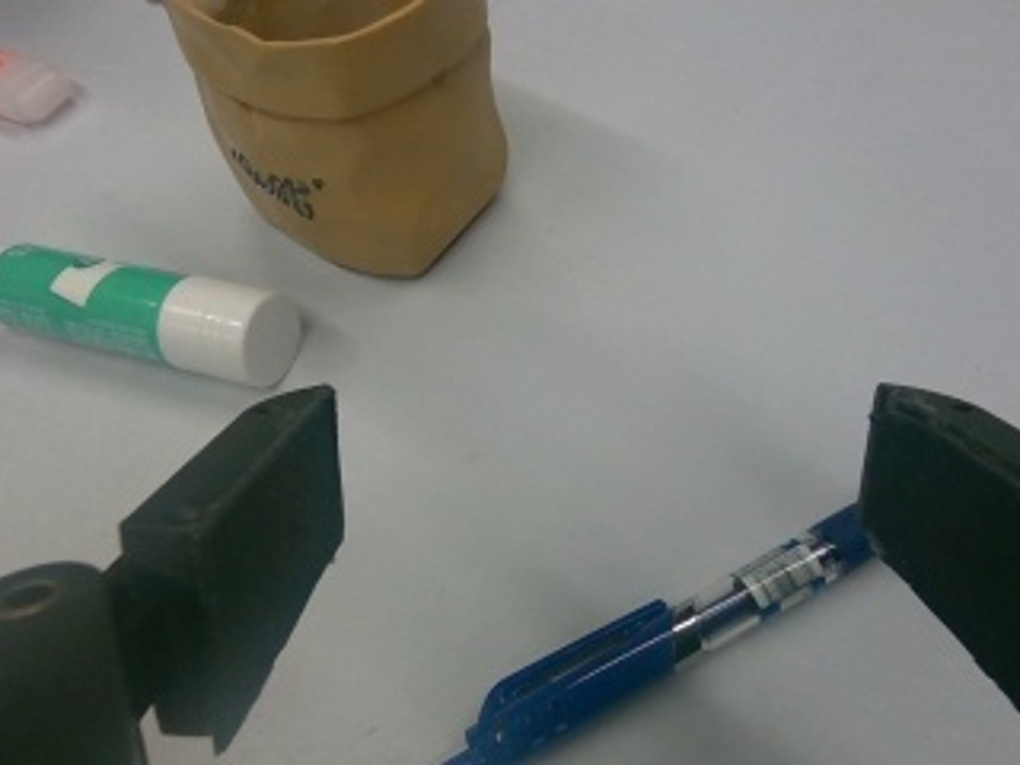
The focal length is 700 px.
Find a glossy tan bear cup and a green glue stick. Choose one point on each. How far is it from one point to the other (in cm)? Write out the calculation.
Glossy tan bear cup: pixel (342, 84), depth ≈ 14.8 cm
Green glue stick: pixel (202, 326), depth ≈ 17.0 cm
Offset in the image plane ≈ 6.5 cm
Depth offset = 17.0 − 14.8 = 2.2 cm
Total distance = √(offset in the image plane² + depth offset²) = √(6.5² + 2.2²) = 6.9 cm
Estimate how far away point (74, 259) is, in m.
0.186
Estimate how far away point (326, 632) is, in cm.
15.3
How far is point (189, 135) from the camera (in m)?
0.247
